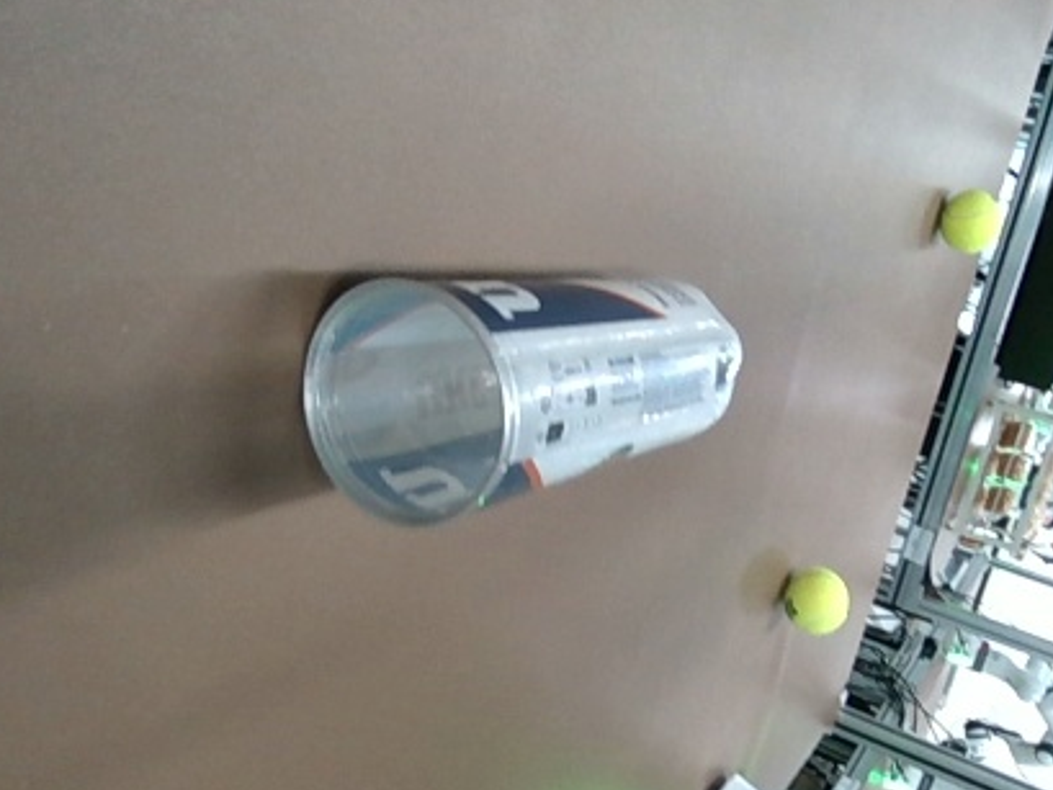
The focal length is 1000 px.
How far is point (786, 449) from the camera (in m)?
0.860
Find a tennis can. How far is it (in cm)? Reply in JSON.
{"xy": [523, 392], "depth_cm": 30.9}
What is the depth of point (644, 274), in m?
0.505
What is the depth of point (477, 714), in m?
0.499
